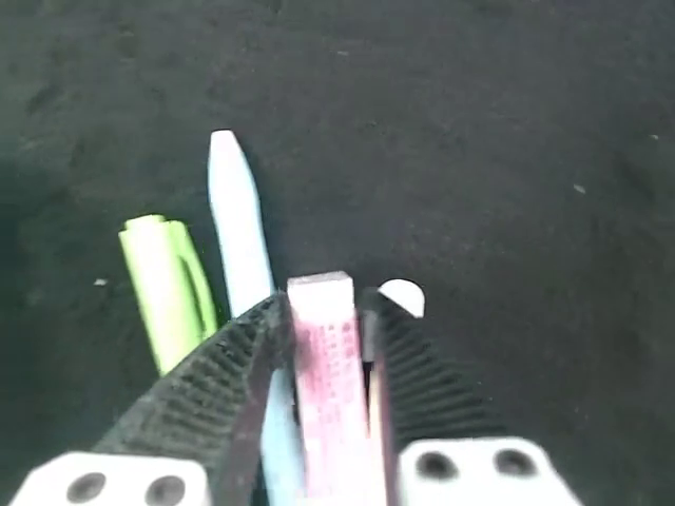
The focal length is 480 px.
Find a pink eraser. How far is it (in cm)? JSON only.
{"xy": [326, 389], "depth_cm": 12.5}
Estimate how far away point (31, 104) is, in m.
0.126
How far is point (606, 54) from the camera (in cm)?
12.5
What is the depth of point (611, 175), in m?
0.129
